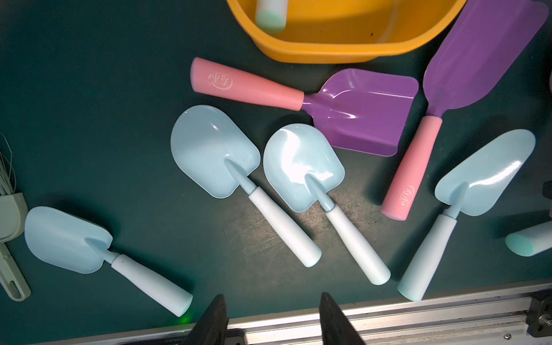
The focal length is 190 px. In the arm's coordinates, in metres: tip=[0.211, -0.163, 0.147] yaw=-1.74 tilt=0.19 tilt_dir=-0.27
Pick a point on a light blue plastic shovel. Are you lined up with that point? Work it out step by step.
Light blue plastic shovel: pixel (302, 164)
Going straight down, the gripper lands at: (271, 196)
Gap right in the picture ~ 0.033 m
Gap up in the picture ~ 0.034 m
Picture right, in the arm's axes = (cos(yaw), sin(yaw)) = (cos(-1.74), sin(-1.74)) = (-0.168, -0.986)
Picture up, in the arm's axes = (-sin(yaw), cos(yaw)) = (0.986, -0.168)
Move = gap right * picture right + gap up * picture up = 0.033 * (-0.168, -0.986) + 0.034 * (0.986, -0.168) = (0.028, -0.038) m
Goal = tip + move = (0.211, -0.163) + (0.028, -0.038) = (0.239, -0.201) m
Length of the move = sqrt(0.028**2 + (-0.038)**2) = 0.047 m
Lined up (within 0.02 m)? 0.047 >= 0.02, so no
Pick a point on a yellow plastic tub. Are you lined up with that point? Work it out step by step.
Yellow plastic tub: pixel (336, 31)
Going straight down, the gripper lands at: (271, 196)
Gap right in the picture ~ 0.061 m
Gap up in the picture ~ 0.151 m
Picture right, in the arm's axes = (cos(yaw), sin(yaw)) = (cos(-1.74), sin(-1.74)) = (-0.168, -0.986)
Picture up, in the arm's axes = (-sin(yaw), cos(yaw)) = (0.986, -0.168)
Move = gap right * picture right + gap up * picture up = 0.061 * (-0.168, -0.986) + 0.151 * (0.986, -0.168) = (0.139, -0.086) m
Goal = tip + move = (0.211, -0.163) + (0.139, -0.086) = (0.350, -0.249) m
Length of the move = sqrt(0.139**2 + (-0.086)**2) = 0.163 m
Lined up (within 0.02 m)? 0.163 >= 0.02, so no
